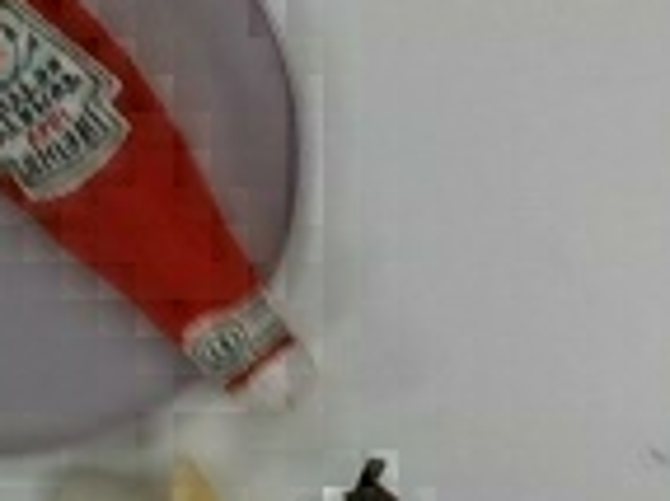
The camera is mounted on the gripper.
What's the depth to the ketchup at (x=86, y=170)? I need it in centimetres. Just the number. 53.2
How far into the scene is the point at (x=81, y=287), counting from the camera? I need it in centimetres. Just the number. 57.7
If I'm looking through this camera, how far away is the point at (x=274, y=400)? I need it in centimetres. Just the number. 57.6
distance the ketchup at (x=86, y=170) and the point at (x=508, y=95)
I need it in centimetres. Just the number. 17.5
Tell me the distance from the viewpoint to the point at (x=644, y=367). I need it in centimetres. Just the number. 58.8
Let me check the distance from the point at (x=81, y=287) to the point at (x=644, y=367). I need it in centimetres. Just the number. 23.0
Give me the depth of the point at (x=255, y=222). I need it in centimetres. Just the number. 57.7
